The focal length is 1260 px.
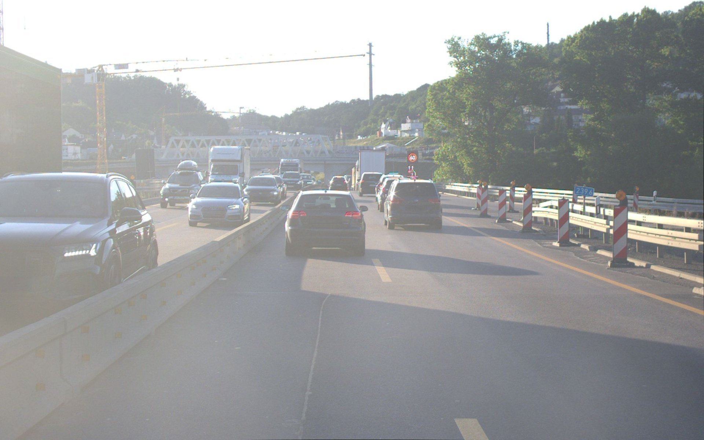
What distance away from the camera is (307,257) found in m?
26.3

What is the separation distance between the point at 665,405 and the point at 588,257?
18.6 m

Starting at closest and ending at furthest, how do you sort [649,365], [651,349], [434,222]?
[649,365] → [651,349] → [434,222]

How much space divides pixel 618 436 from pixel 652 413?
3.11 ft

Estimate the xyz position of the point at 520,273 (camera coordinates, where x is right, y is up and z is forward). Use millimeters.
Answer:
(3024, -1028, 22301)

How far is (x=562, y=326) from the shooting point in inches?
559

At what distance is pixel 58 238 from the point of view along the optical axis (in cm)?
1379

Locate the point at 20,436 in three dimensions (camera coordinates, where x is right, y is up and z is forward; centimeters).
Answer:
(-190, -127, 725)

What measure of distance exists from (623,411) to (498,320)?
5.95 meters

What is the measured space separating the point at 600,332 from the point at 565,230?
25.7m

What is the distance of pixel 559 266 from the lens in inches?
970

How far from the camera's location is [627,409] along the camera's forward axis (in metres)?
8.90

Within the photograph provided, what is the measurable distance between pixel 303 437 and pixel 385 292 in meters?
10.6

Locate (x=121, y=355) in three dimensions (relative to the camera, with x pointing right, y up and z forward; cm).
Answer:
(-195, -119, 1073)

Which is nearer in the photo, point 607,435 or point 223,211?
point 607,435

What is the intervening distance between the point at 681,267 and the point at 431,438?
16990 mm

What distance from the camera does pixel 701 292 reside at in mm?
18705

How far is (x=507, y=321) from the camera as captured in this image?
48.5 feet

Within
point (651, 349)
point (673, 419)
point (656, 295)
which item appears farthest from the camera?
point (656, 295)

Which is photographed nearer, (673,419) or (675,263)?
(673,419)

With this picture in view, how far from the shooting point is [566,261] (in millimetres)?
25890

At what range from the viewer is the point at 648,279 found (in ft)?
70.0

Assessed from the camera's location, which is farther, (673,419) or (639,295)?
(639,295)
